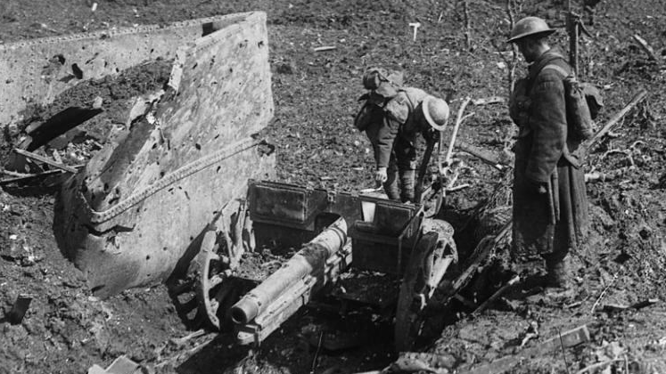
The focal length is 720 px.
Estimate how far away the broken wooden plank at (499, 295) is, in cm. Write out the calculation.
Endpoints: (471, 315), (520, 277)
Physical size ≈ 41.7 cm
Size in pixels = √((520 - 471)² + (315 - 277)²) = 62 px
Depth = focal length · physical size / size in pixels = 720 · 41.7 / 62 = 484.3 cm
